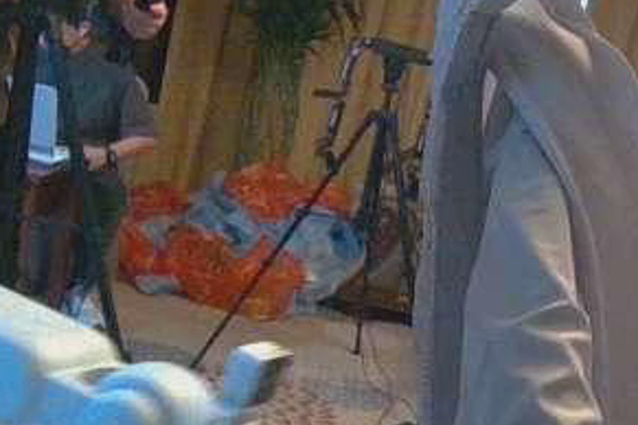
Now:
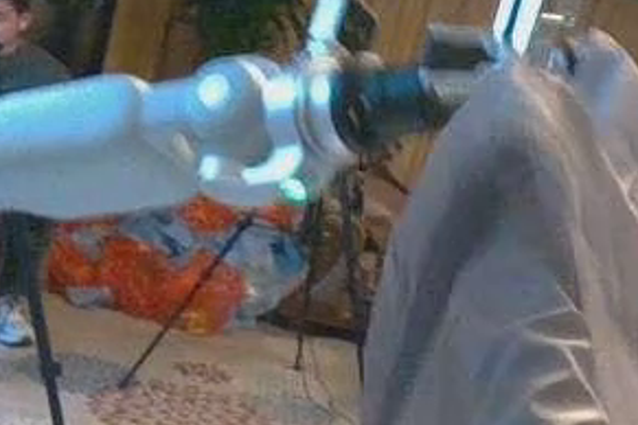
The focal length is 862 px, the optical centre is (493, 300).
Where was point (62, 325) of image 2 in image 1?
[132, 312]
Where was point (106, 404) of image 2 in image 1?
hidden
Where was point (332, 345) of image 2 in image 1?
[390, 329]
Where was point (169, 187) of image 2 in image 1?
moved
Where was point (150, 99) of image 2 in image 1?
moved
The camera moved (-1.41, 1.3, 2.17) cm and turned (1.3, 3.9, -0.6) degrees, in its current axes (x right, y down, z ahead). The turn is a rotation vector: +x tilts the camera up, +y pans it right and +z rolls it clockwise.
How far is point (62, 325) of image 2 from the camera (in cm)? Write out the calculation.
In image 1: (132, 312)
Lens distortion: small
Corrected for the turn = (132, 312) rotated by (-1.3, -3.9, 0.6) degrees = (60, 328)
Parallax in y = 328 − 325 = 3 px, too small to triangulate
Depth by eye ≈ 322.4 cm
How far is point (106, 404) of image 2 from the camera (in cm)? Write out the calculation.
In image 1: hidden, so can't triangulate
Depth by eye ≈ 266.2 cm
